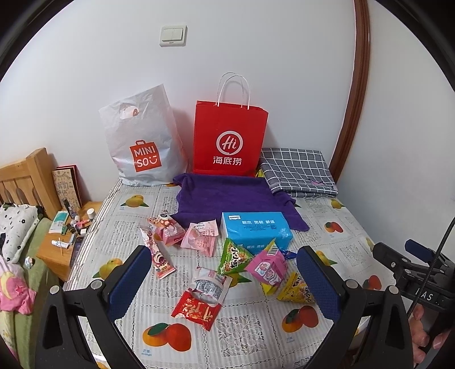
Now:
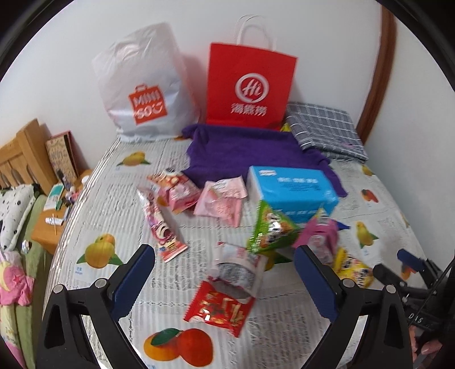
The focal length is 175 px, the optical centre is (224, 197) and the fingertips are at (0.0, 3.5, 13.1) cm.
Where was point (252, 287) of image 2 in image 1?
[219, 297]
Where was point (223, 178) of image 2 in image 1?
[202, 220]
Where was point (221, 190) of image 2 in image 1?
[200, 230]
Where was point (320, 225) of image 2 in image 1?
[269, 255]
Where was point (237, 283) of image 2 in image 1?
[208, 293]
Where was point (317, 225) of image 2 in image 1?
[266, 255]
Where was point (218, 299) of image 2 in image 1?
[194, 302]
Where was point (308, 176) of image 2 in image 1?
[267, 218]
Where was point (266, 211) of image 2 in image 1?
[230, 245]
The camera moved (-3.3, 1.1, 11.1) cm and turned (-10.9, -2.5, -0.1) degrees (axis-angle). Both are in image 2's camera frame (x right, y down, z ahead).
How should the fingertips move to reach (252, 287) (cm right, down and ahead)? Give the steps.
In image 1: (219, 297)
Lens distortion: too large to triangulate
Depth by eye ≈ 19.5 cm
Right of the camera ≈ 3.4 cm
Down from the camera ≈ 11.2 cm
Offset = (right, down, depth) - fingertips = (3.4, 11.2, 19.5) - (0.0, 3.5, 13.1) = (3.4, 7.7, 6.4) cm
Would closing now pinch that exact spot? no
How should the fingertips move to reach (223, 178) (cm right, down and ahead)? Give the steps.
In image 1: (202, 220)
Lens distortion: too large to triangulate
Depth by eye ≈ 32.3 cm
Right of the camera = (x - centre x) × depth / focal length = (223 - 224) × 32.3 / 175 = -0.2 cm
Down from the camera = (y - centre y) × depth / focal length = (178 - 197) × 32.3 / 175 = -3.5 cm
Offset = (right, down, depth) - fingertips = (-0.2, -3.5, 32.3) - (0.0, 3.5, 13.1) = (-0.2, -7.0, 19.2) cm
Would closing now pinch that exact spot? no
